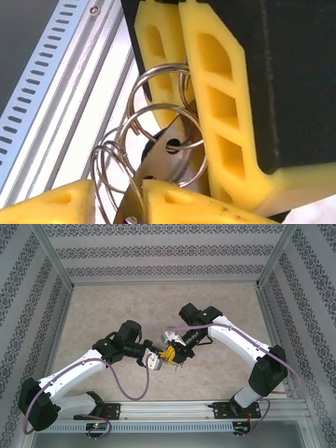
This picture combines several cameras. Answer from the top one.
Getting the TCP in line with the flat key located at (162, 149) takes 1.1 cm right and 0.9 cm up.
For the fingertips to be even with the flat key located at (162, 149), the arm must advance 0.8 cm.
